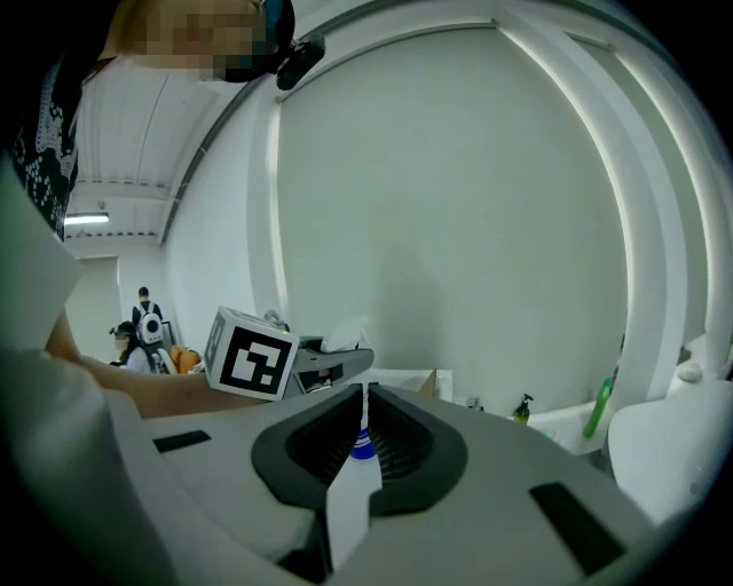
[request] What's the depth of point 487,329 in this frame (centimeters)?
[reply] roughly 52.7 centimeters
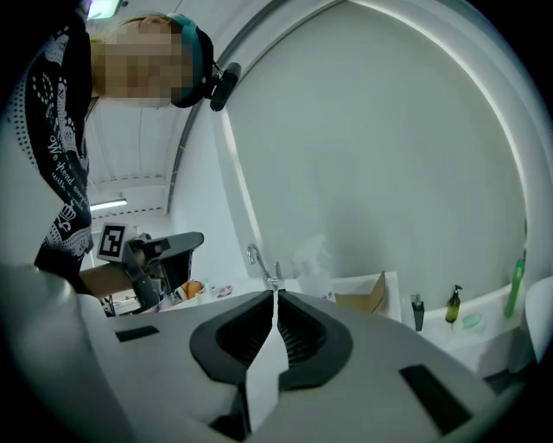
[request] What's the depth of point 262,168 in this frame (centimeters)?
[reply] roughly 87.0 centimeters
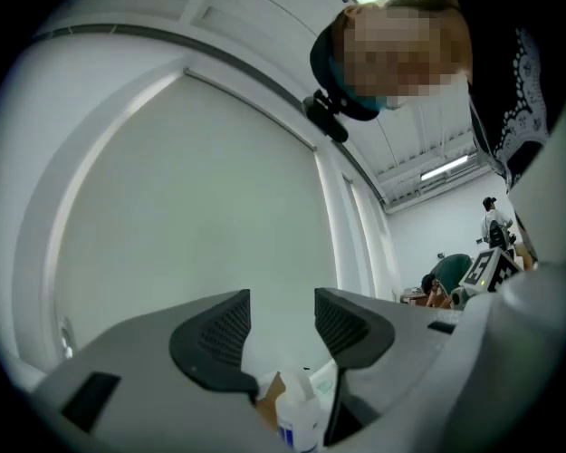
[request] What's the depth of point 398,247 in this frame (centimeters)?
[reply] roughly 338.2 centimeters
